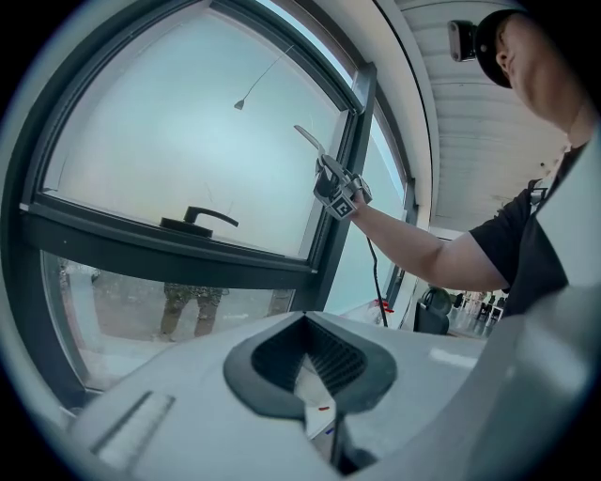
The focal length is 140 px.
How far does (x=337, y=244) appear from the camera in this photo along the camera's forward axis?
1.709ft

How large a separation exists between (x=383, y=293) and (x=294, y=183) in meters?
1.923

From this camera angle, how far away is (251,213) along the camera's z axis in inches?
14.93

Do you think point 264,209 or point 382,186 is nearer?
point 264,209

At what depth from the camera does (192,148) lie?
0.801ft

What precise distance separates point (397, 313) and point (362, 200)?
295.8 centimetres

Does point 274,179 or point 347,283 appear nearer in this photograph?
point 274,179

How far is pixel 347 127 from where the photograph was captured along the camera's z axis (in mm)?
511

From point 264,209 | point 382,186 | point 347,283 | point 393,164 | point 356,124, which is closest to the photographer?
point 264,209

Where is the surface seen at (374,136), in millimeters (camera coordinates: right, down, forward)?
(517, -761, 824)

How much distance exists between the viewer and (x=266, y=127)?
346 mm

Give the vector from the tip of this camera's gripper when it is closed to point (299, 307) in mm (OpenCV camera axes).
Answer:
(-23, 217, 435)

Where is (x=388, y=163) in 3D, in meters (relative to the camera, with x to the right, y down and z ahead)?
(0.782, -0.711, 1.086)

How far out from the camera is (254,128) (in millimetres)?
326

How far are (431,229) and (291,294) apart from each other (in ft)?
14.372

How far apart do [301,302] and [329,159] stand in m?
0.511

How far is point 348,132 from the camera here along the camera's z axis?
20.10 inches

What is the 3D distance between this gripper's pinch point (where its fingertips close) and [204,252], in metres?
0.268

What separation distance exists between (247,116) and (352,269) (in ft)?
2.970

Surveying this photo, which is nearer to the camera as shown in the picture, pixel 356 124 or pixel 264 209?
pixel 264 209

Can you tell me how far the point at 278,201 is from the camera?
43.2 cm

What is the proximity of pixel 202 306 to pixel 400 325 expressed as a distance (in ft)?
10.525

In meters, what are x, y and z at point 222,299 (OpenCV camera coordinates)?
(-0.255, 0.183, 0.394)

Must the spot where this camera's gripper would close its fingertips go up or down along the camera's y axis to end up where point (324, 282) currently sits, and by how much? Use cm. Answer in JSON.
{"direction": "down", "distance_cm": 10.0}

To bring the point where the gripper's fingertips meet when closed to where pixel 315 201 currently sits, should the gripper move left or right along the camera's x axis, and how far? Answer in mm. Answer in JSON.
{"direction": "right", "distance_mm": 39}

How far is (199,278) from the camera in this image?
26.7cm

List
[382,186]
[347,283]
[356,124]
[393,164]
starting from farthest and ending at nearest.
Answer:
[393,164]
[382,186]
[347,283]
[356,124]
